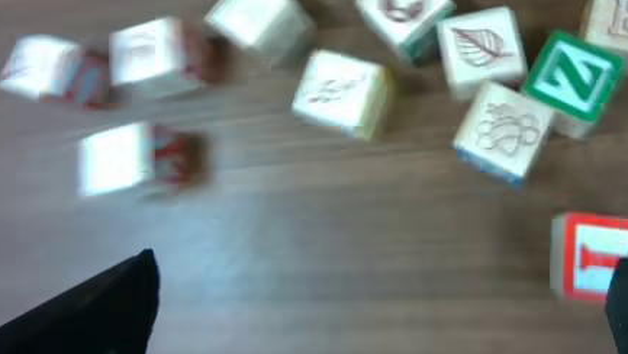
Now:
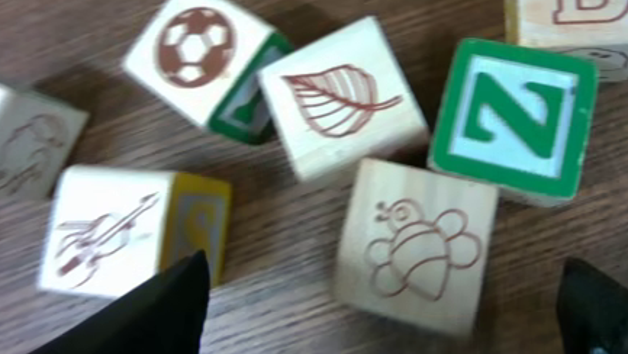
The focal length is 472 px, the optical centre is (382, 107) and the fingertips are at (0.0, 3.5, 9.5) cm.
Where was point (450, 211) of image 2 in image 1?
[527, 115]
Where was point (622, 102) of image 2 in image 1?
out of view
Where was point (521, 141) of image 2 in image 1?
[573, 90]
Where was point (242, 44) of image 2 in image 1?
[429, 4]
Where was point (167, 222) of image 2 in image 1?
[370, 90]
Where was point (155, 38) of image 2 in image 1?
out of view
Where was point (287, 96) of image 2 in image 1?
[452, 38]
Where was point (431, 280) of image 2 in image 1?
[509, 146]
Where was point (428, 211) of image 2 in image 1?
[516, 112]
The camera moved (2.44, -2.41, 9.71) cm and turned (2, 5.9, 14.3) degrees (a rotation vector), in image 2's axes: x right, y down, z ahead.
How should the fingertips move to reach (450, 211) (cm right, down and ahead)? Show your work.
In image 1: (527, 115)
Lens distortion: small
With the camera's turn undone = (527, 115) rotated by (-2, -5.9, -14.3) degrees = (475, 102)
Disparity in y = 102 - 211 = -109 px
Pixels from centre = 102 - 107 = -5 px
Depth = (focal length * move down - pixels from centre * move ahead) / disparity = (472 * (-2.41) - (-5) * 9.71) / (-109) = (-1137.52 - (-48.55)) / (-109) = -1088.97 / (-109) = 10.0 cm
Right of the camera = (x - centre x) * depth / focal length = (450 - 382) * 10.0 / 472 = 1.4 cm
Down from the camera = (y - centre y) * depth / focal length = (211 - 107) * 10.0 / 472 = 2.2 cm
Offset = (right, down, depth) - fingertips = (1.4, 2.2, 10.0) - (0.0, 3.5, 9.5) = (1.4, -1.3, 0.5) cm
Between the fingers? maybe
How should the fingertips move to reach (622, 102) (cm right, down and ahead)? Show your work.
In image 1: out of view, so can't triangulate
Depth by eye: about 13.0 cm
Right of the camera = (x - centre x) * depth / focal length = (622 - 382) * 13.0 / 472 = 6.6 cm
Down from the camera = (y - centre y) * depth / focal length = (102 - 107) * 13.0 / 472 = -0.1 cm
Offset = (right, down, depth) - fingertips = (6.6, -0.1, 13.0) - (0.0, 3.5, 9.5) = (6.6, -3.6, 3.5) cm
Between the fingers? no
